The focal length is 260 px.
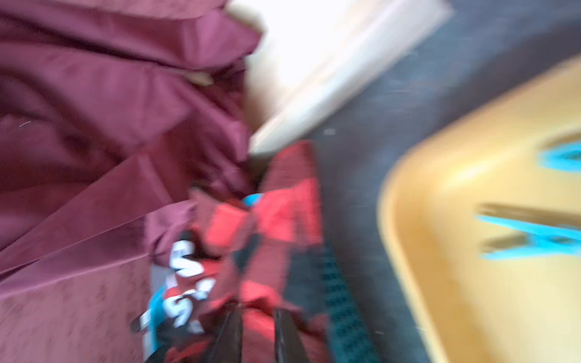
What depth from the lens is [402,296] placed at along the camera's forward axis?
255 mm

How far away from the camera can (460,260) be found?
224mm

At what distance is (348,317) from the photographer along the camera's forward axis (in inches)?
9.88

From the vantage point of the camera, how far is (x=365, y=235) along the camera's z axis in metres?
0.283

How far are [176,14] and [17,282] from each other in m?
0.417

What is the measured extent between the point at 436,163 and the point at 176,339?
0.964 ft

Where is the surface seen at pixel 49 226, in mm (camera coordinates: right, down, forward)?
(-229, 40, 219)

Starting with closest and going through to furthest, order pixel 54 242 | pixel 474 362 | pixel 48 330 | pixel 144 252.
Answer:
pixel 474 362 < pixel 54 242 < pixel 144 252 < pixel 48 330

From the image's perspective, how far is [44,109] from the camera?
0.289m

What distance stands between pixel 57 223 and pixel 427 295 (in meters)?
0.318

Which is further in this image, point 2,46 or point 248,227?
point 2,46

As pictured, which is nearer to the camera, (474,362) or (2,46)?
(474,362)

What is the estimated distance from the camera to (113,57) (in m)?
0.368

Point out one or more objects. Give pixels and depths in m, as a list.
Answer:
- yellow tray (452, 312): 0.203 m

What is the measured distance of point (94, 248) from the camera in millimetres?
277

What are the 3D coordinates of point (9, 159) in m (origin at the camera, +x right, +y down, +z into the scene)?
(-0.327, -0.024, 0.260)

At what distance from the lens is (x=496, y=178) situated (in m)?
0.213

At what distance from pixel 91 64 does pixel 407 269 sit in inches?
16.92
